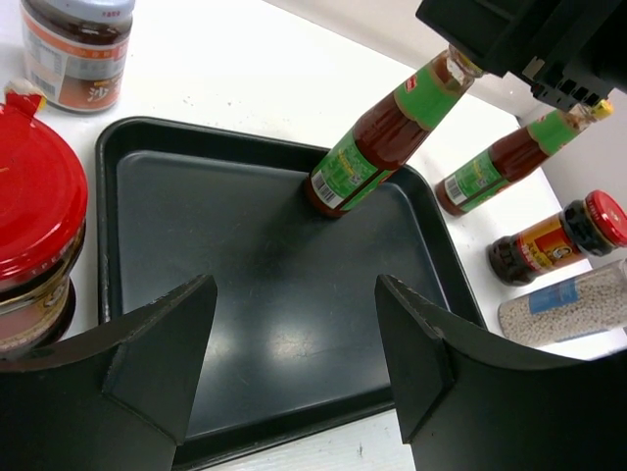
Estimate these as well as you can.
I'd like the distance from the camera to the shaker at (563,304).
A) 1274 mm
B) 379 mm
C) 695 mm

B

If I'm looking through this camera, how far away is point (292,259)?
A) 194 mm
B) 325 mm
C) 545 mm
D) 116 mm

B

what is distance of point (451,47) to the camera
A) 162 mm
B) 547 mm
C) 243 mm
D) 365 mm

C

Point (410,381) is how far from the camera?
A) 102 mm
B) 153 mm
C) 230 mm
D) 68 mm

A

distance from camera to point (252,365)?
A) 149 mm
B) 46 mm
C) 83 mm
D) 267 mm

D

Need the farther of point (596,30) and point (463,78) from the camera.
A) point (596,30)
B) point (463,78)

B

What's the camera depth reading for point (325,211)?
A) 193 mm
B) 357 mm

B

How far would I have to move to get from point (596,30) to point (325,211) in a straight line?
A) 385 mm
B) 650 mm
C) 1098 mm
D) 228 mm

D

